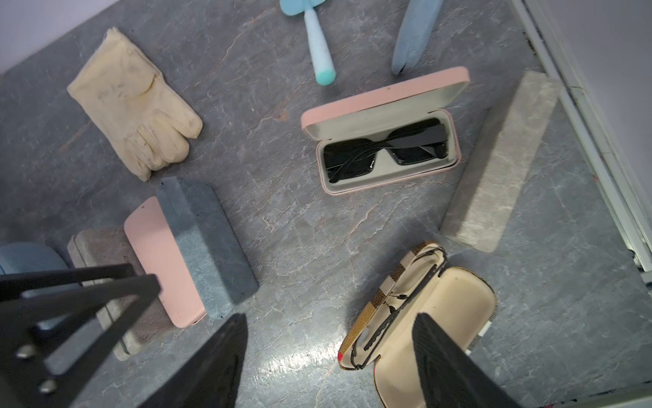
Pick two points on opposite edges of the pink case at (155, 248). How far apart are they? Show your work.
Real size ≈ 16.2 cm
Opposite edges: (137, 208), (189, 325)
Apparent size = √((189 − 137)² + (325 − 208)²) = 128 px
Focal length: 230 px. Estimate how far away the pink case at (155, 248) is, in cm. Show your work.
Depth = focal length × real size / apparent size = 230 × 16.2 / 128 = 29.1 cm
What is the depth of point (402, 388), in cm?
26.3
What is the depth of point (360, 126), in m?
0.258
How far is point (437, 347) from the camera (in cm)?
7.6
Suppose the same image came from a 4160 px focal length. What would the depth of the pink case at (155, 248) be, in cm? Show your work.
Depth = focal length × real size / apparent size = 4160 × 16.2 / 128 = 526.5 cm
